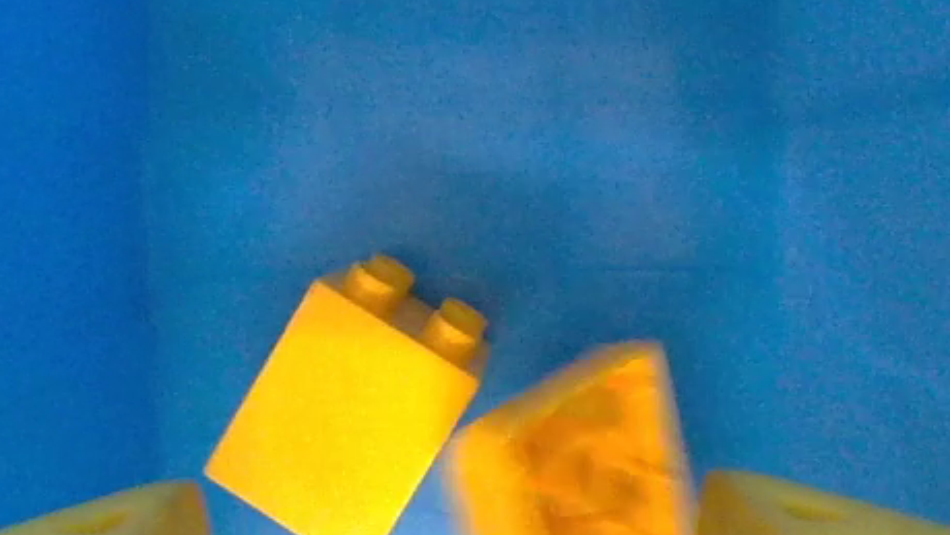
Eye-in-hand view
Tap the blurred brick at pixel x=585, y=531 on its side farthest from the orange brick at pixel x=343, y=416. Does it scoot right or left as the camera sees it?
left
If the blurred brick at pixel x=585, y=531 were pulled directly toward the orange brick at pixel x=343, y=416, would it move to the left or right in the image?
left
